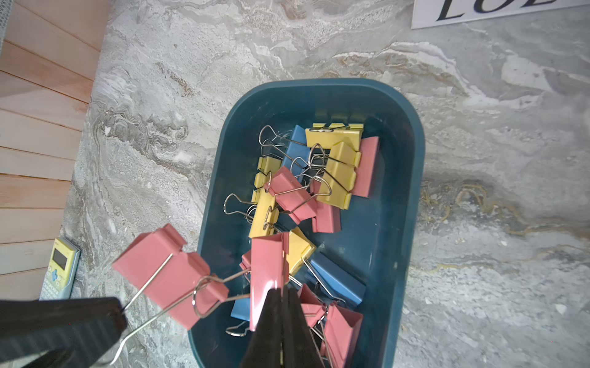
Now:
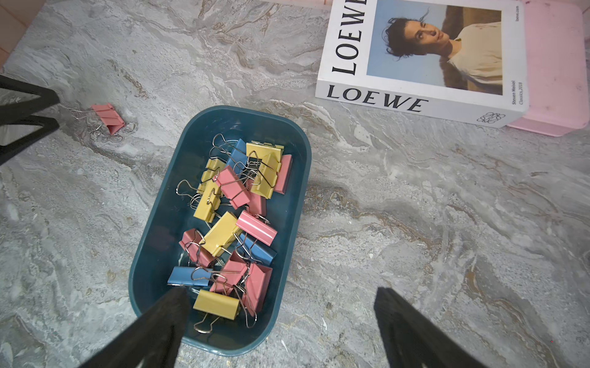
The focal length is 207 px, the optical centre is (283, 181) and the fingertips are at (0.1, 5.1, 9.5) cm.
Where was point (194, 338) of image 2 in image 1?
out of view
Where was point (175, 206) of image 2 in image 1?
[227, 224]
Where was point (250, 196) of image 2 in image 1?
[317, 208]
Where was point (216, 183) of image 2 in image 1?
[270, 192]
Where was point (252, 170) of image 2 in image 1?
[317, 167]
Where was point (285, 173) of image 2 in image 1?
[371, 167]
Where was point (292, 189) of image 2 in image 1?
[383, 189]
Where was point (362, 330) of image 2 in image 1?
out of view
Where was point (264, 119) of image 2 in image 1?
[328, 89]
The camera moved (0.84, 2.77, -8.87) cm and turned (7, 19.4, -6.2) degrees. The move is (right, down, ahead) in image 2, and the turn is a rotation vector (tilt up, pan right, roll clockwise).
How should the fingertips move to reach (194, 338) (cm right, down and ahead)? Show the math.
Same point in image 1: out of view, so can't triangulate
Depth ≈ 20.5 cm
Right of the camera ≈ -8.8 cm
Down from the camera ≈ 14.6 cm
Offset = (right, down, depth) - fingertips = (-8.8, 14.6, 20.5) - (0.1, 5.1, 9.5) = (-8.9, 9.5, 11.0) cm
Between the fingers? no
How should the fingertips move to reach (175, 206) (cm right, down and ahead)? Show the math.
Same point in image 1: (227, 224)
Lens distortion: small
Corrected for the turn = (227, 224) rotated by (-7, -19.4, 6.2) degrees = (129, 250)
Parallax in x = 129 - 175 = -46 px
Pixels from centre = 129 - 283 = -154 px
Depth = (focal length · move right - pixels from centre · move ahead) / parallax = (207 · 0.84 - (-154) · (-8.87)) / (-46) = (173.88 - 1365.98) / (-46) = -1192.1 / (-46) = 25.9 cm
Right of the camera ≈ -13.5 cm
Down from the camera ≈ 2.9 cm
Offset = (right, down, depth) - fingertips = (-13.5, 2.9, 25.9) - (0.1, 5.1, 9.5) = (-13.6, -2.2, 16.4) cm
Between the fingers? no
